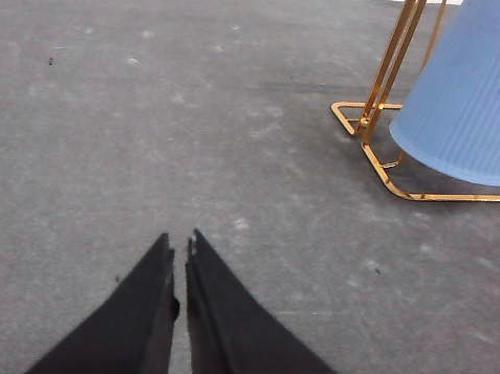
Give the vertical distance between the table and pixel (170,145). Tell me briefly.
Its height is 0.0 centimeters.
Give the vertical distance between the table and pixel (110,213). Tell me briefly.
Its height is 0.0 centimeters.
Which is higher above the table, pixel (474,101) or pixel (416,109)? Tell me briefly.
It's pixel (474,101).
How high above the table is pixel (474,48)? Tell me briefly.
Its height is 11.5 centimeters.
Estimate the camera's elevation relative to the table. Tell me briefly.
It's 20.6 centimeters up.
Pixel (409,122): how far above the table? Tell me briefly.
Its height is 5.7 centimeters.
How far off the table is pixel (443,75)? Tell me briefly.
Its height is 9.4 centimeters.
